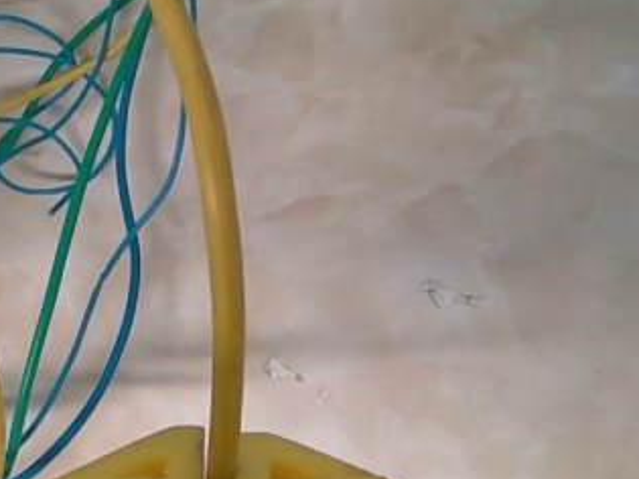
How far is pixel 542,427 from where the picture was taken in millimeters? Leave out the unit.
222
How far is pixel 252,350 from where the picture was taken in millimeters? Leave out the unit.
236
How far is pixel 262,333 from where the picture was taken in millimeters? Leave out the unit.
236
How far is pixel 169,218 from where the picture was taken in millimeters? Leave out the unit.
245
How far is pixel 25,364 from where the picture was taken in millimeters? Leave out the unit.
249
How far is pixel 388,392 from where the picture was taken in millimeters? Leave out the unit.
229
